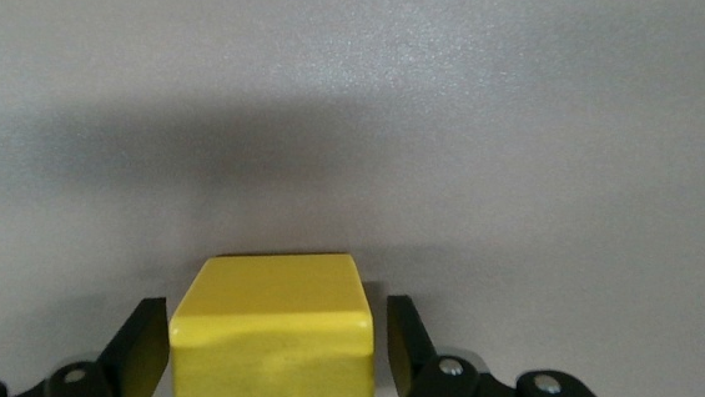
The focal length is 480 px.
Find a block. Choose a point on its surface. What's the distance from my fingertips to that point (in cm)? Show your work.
Where the fingertips would meet: pixel (277, 313), depth ≈ 16.4 cm
Block: pixel (271, 332), depth ≈ 12.2 cm
Forward = object depth - fingertip depth = 12.2 - 16.4 = -4.2 cm
Right of the fingertips ≈ 0.1 cm
Down from the fingertips ≈ -1.1 cm
Total distance = √(forward² + right² + down²) = √((-4.2)² + 0.1² + (-1.1)²) = 4.3 cm
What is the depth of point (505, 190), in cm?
16.5
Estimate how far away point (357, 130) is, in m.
0.163
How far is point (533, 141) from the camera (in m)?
0.164
